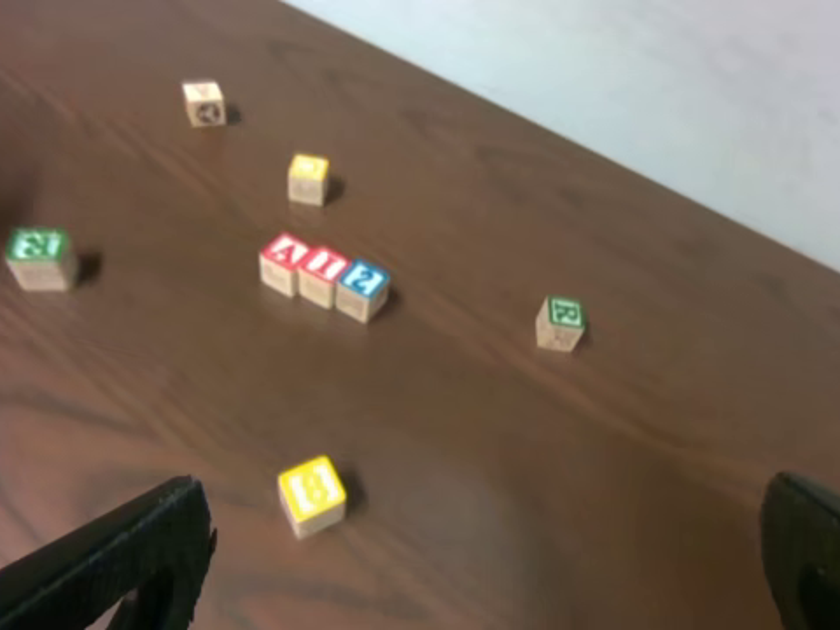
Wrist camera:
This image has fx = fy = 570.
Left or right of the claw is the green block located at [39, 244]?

left

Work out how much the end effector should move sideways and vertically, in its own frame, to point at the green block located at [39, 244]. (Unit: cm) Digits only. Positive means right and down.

[-30.0, 4.6]

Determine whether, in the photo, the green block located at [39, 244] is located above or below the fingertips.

above

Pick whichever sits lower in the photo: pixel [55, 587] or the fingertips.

pixel [55, 587]

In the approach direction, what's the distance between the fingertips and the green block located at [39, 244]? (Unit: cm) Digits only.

29.4

